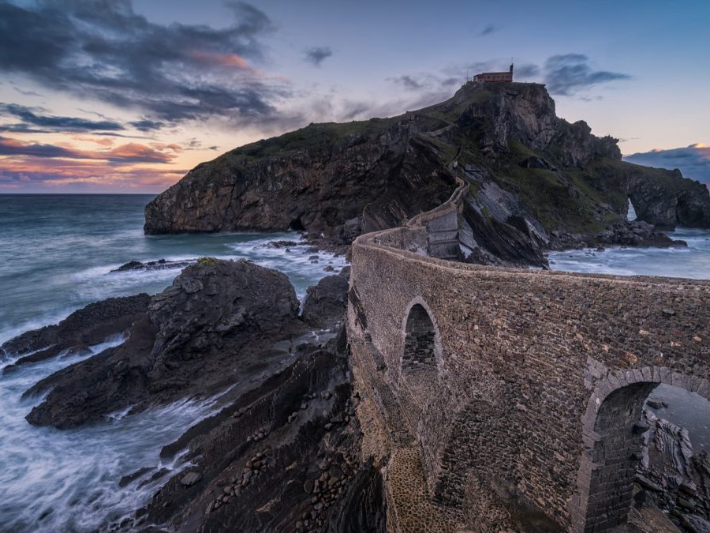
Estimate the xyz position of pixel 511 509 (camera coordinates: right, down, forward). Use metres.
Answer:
(3.14, 4.86, 7.60)

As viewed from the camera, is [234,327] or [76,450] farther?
[234,327]

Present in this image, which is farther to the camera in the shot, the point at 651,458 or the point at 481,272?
the point at 651,458

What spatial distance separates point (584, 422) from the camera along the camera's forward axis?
21.2ft

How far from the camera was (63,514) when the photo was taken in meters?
12.0

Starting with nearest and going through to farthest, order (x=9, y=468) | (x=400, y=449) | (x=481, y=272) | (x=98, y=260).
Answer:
(x=481, y=272)
(x=400, y=449)
(x=9, y=468)
(x=98, y=260)

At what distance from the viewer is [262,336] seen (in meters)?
20.9

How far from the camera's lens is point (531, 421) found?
735 centimetres

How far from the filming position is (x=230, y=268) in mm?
22327

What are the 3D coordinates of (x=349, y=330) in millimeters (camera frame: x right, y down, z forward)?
(-238, 3058, 18435)

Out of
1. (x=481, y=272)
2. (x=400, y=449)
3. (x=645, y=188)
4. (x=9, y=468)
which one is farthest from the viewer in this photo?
(x=645, y=188)

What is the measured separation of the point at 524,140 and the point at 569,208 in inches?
850

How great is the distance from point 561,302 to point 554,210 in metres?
53.5

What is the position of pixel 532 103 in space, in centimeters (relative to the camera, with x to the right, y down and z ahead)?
(3660, -3345, 7796)

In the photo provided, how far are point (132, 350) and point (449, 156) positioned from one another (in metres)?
41.6

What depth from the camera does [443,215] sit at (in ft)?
104

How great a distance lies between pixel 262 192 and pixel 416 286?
66030 millimetres

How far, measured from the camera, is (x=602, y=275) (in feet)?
21.8

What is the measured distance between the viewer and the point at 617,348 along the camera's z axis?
5896 mm

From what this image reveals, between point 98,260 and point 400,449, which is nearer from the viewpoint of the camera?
point 400,449

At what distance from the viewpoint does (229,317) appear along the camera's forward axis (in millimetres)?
20550

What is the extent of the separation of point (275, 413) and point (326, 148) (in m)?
63.4

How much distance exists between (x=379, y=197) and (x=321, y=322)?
30902 millimetres
